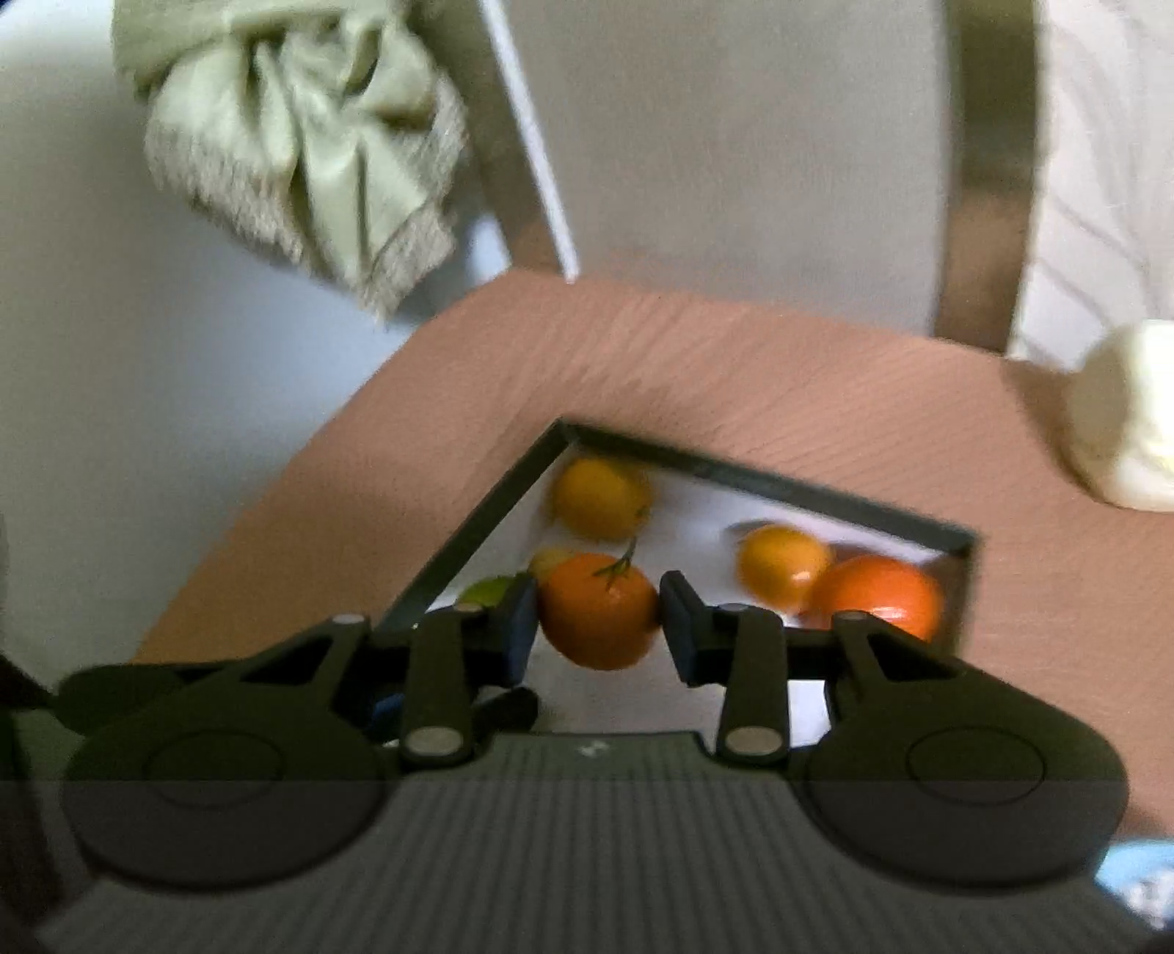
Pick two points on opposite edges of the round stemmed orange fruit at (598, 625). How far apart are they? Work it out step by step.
True size: about 2.8 cm
Edge pixels: (598, 553), (598, 670)
Size in the image = 670 - 553 = 117 px
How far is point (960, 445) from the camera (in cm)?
21.5
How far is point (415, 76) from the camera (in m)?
0.288
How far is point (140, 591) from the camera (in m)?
0.367
